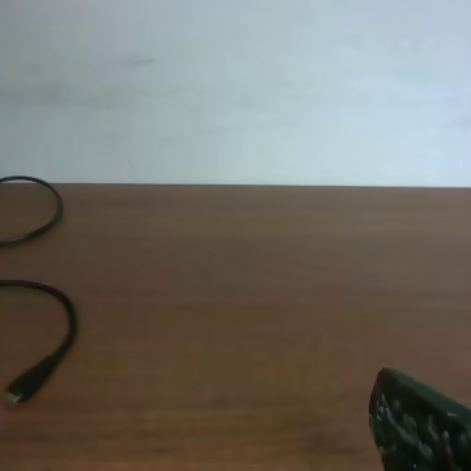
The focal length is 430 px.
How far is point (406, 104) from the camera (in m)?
0.57
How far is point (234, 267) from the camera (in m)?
0.45
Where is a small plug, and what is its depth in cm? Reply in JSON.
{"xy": [22, 387], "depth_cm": 30.1}
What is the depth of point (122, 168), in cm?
61.7
